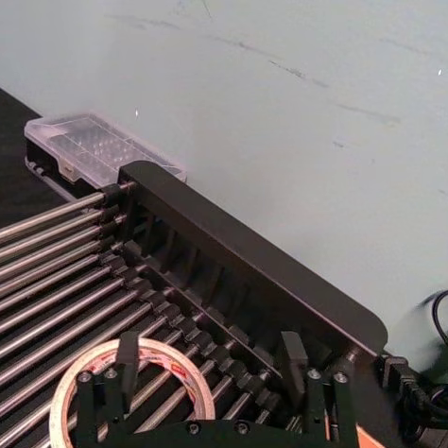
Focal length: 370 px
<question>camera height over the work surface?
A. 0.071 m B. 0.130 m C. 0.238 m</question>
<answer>C. 0.238 m</answer>
